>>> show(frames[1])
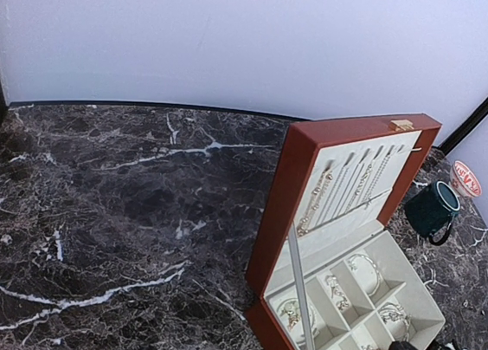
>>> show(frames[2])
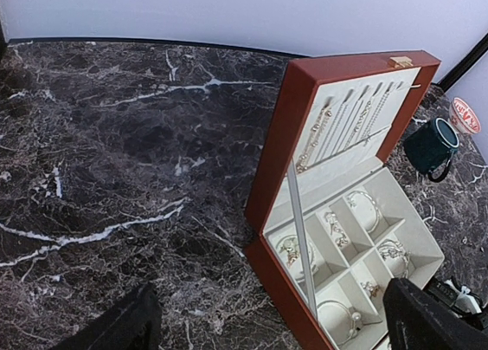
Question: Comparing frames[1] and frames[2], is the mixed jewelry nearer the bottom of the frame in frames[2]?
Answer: No.

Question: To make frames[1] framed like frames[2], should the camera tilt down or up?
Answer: Down.

